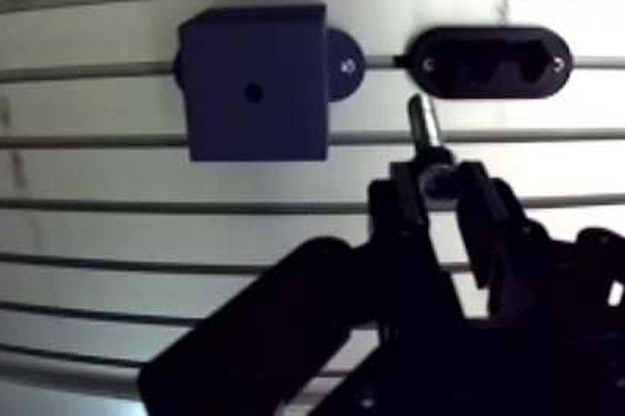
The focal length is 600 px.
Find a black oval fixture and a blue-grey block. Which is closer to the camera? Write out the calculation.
Black oval fixture: at (491, 64), depth ≈ 35.1 cm
Blue-grey block: at (250, 133), depth ≈ 31.3 cm
Depths: 31.3 < 35.1
Answer: blue-grey block
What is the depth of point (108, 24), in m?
0.367
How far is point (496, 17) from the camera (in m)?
0.359
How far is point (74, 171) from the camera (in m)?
0.403
